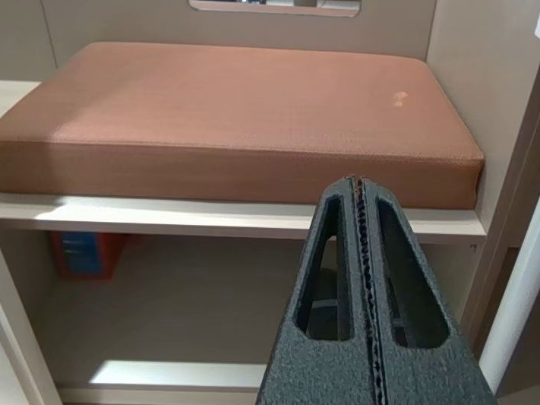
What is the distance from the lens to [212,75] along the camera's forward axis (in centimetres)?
87.5

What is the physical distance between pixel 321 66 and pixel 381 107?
204 mm

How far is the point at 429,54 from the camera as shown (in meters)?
0.994

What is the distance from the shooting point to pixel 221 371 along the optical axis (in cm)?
89.0

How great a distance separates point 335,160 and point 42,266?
0.683 meters

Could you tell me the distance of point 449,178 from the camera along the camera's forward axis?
2.186ft

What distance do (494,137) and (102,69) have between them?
0.664m

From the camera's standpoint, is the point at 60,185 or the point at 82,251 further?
the point at 82,251

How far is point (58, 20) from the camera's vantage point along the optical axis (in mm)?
1033

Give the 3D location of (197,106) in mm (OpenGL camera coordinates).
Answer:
(-109, 145, -760)

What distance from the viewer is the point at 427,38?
3.280ft

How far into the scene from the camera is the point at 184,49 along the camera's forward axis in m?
0.996

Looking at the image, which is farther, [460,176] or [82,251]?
[82,251]

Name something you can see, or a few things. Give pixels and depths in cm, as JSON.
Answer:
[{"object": "bench cushion", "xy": [230, 117], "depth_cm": 73.2}]

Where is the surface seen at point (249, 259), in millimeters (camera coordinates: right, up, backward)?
(-48, -133, -1143)

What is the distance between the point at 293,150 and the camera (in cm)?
66.3

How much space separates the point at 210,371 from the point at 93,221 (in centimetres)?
37.5
